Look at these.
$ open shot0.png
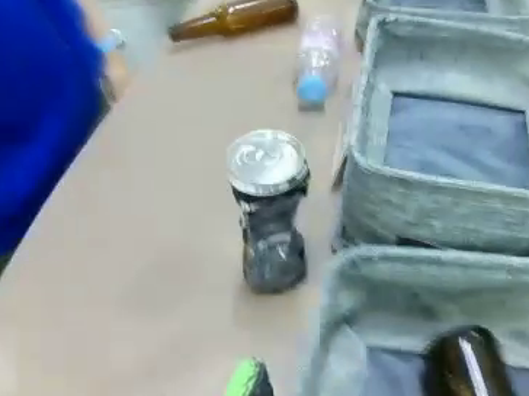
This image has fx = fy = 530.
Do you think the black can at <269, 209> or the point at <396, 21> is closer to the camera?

the black can at <269, 209>

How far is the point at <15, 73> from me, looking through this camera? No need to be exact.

~50 cm

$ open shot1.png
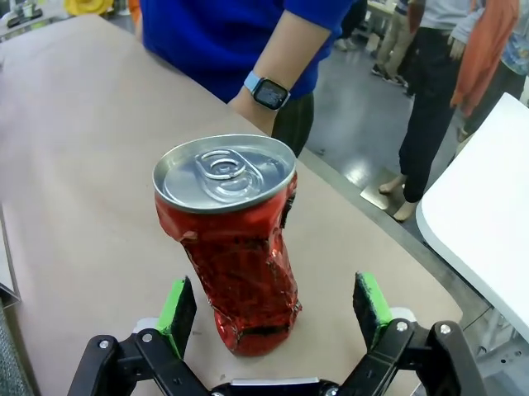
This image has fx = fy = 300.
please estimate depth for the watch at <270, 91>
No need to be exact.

~35 cm

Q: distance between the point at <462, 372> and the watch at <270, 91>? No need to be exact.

~35 cm

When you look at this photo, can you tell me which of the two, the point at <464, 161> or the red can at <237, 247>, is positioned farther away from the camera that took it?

the point at <464, 161>

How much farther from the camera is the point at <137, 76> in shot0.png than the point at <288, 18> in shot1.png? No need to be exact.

36 cm

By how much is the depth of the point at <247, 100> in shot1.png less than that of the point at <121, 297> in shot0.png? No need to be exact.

6 cm

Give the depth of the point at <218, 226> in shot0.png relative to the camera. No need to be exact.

~48 cm

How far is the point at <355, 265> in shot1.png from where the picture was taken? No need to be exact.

~22 cm

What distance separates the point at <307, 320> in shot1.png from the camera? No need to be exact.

~19 cm

